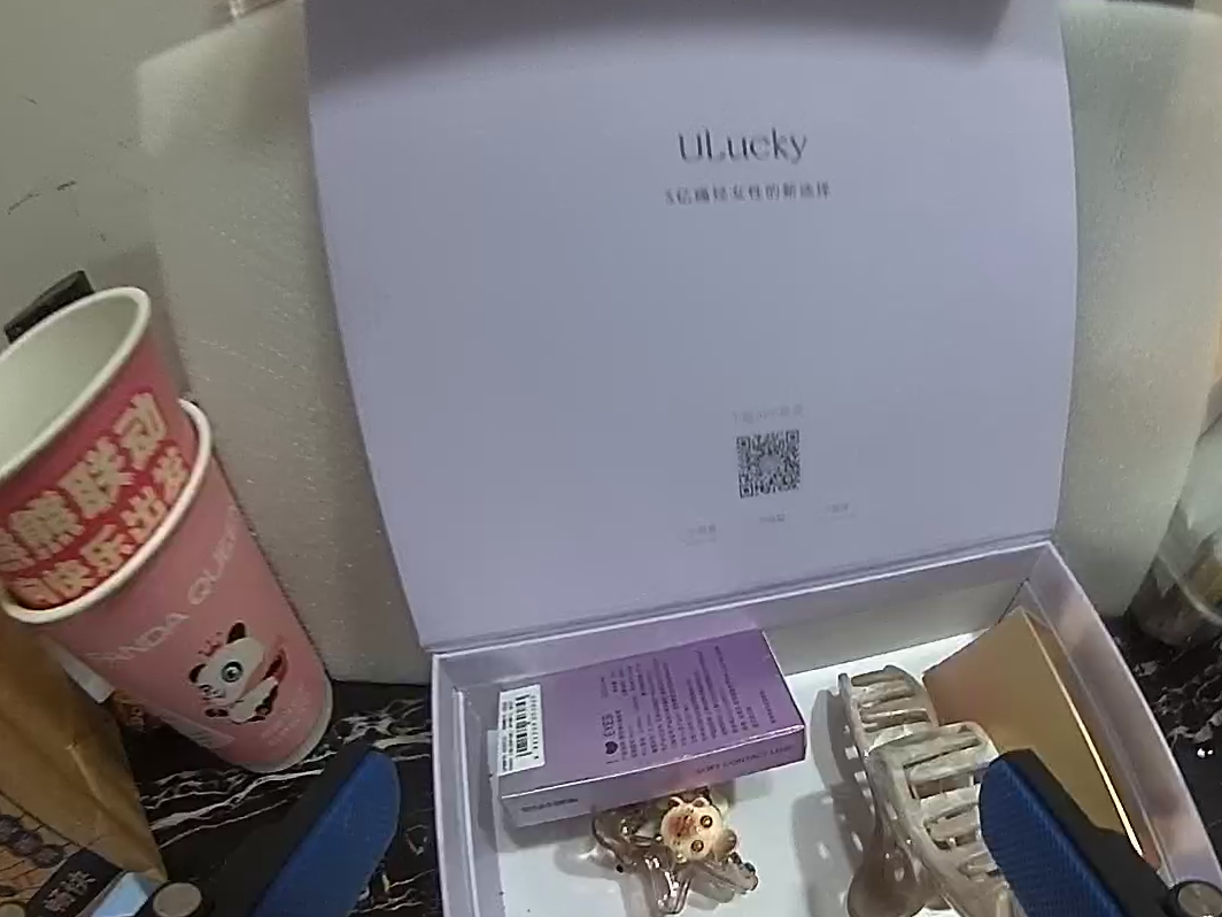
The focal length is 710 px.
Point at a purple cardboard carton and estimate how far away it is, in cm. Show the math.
Pixel: (625, 731)
Opposite edges: (496, 762), (788, 690)
Span in pixels = sqrt((788 - 496)**2 + (762 - 690)**2) = 301 px
True span ~ 9.1 cm
Depth = focal length * true span / span in pixels = 710 * 9.1 / 301 = 21.5 cm
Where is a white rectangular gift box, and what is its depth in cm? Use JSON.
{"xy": [688, 93], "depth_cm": 15.5}
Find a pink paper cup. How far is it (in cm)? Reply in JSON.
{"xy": [191, 627], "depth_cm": 16.8}
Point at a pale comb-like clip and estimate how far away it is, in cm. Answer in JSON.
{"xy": [925, 767], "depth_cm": 18.7}
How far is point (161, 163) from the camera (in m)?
0.14
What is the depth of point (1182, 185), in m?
0.16
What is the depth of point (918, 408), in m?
0.20
